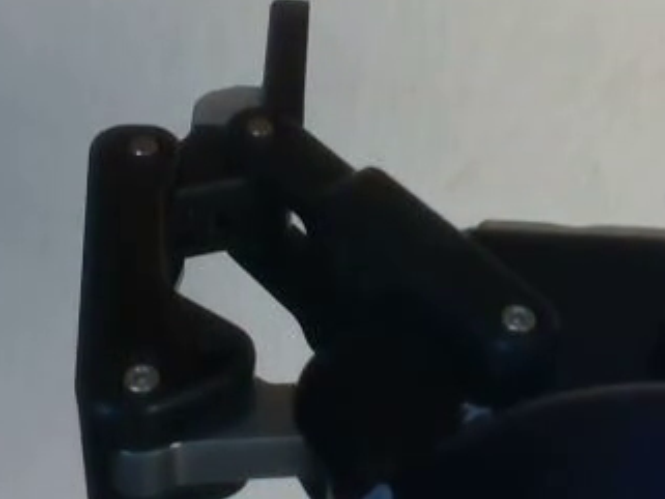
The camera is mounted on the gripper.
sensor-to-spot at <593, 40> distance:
17.8 inches
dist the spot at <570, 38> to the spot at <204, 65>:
5.2 inches
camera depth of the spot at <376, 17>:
17.6 inches
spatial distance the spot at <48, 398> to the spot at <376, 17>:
8.9 inches
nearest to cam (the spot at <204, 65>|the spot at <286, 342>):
the spot at <204, 65>
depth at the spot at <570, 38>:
17.8 inches
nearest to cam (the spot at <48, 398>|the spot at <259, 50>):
the spot at <259, 50>
